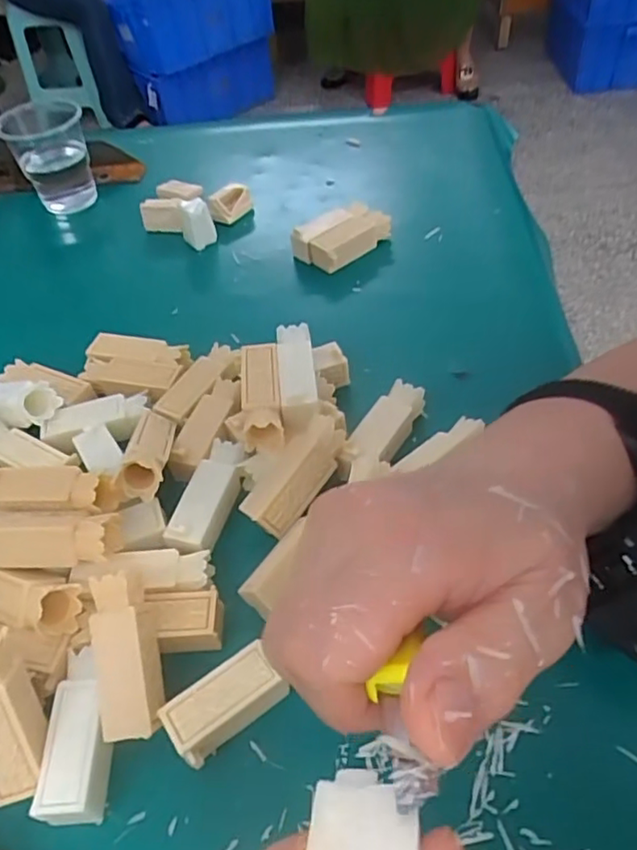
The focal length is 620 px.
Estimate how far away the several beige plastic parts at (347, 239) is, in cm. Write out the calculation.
Edge pixels: (297, 260), (386, 214)
Real size ≈ 7.4 cm
Size in pixels = √((386 − 297)² + (260 − 214)²) = 100 px
Depth = focal length × real size / size in pixels = 620 × 7.4 / 100 = 45.9 cm
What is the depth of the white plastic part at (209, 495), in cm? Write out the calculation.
Edge pixels: (235, 444), (183, 552)
Real size ≈ 6.0 cm
Size in pixels = √((235 − 183)² + (552 − 444)²) = 120 px
Depth = focal length × real size / size in pixels = 620 × 6.0 / 120 = 31.0 cm
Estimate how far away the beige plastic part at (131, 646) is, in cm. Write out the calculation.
Edge pixels: (117, 572), (138, 739)
Real size ≈ 6.8 cm
Size in pixels = √((138 − 117)² + (739 − 572)²) = 168 px
Depth = focal length × real size / size in pixels = 620 × 6.8 / 168 = 25.1 cm
